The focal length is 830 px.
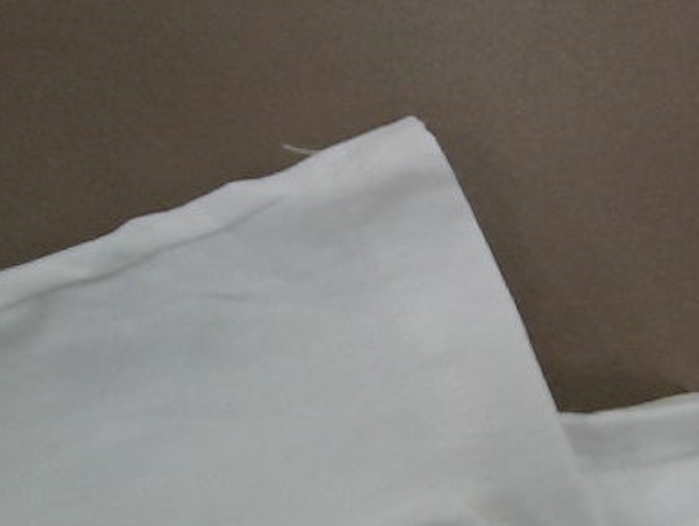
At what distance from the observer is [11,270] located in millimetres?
183

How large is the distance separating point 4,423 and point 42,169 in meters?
0.06

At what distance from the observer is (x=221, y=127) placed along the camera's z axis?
18.7cm

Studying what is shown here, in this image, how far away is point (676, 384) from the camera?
16.9cm

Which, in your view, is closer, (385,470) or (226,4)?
(385,470)

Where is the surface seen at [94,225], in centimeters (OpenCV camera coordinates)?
(-5.4, -0.8, 18.6)

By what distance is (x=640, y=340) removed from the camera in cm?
17.2

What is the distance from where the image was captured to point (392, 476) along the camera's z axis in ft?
0.54

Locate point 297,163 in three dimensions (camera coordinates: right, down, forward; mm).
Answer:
(-11, -21, 184)

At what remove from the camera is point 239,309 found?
0.588 feet

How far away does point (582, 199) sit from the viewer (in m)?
0.18

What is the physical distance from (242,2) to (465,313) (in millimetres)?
85

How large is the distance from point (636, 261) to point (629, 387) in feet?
0.09

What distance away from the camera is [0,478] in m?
0.17

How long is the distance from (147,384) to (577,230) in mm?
96

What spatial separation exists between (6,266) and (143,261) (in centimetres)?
3.0

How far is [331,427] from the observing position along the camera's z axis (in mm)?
171

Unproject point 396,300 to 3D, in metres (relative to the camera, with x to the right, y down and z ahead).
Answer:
(0.010, 0.008, 0.176)
